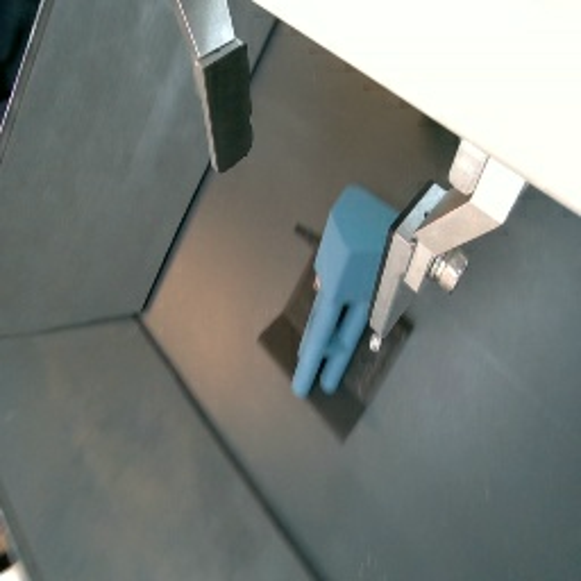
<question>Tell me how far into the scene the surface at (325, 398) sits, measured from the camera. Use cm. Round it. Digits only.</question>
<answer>36</answer>
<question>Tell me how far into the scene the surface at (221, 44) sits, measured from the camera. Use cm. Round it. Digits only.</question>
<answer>14</answer>
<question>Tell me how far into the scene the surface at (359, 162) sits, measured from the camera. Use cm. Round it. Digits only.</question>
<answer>38</answer>
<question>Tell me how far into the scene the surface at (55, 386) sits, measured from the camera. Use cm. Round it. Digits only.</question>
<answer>44</answer>
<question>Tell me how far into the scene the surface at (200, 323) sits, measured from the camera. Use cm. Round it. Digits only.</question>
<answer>46</answer>
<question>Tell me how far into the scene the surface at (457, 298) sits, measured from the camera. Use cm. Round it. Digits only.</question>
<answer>33</answer>
